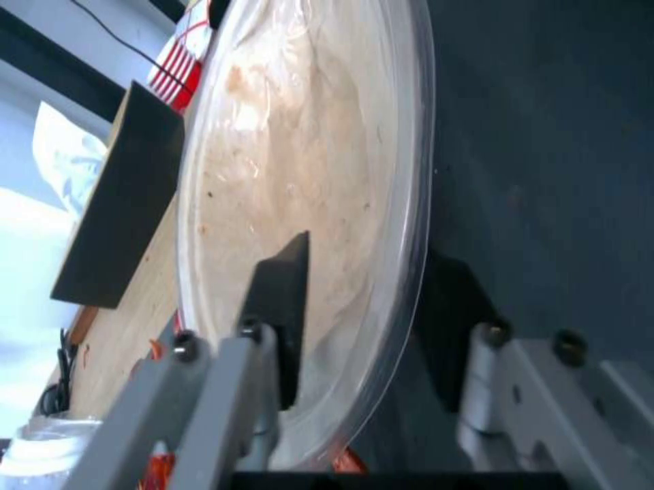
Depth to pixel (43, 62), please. ~51.6 centimetres
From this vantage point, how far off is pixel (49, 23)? ~55.9 centimetres
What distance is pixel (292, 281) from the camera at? ~10.7 centimetres
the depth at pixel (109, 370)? ~44.5 centimetres
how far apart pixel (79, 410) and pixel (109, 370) ~12.2 centimetres
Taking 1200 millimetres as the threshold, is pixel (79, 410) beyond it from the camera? no
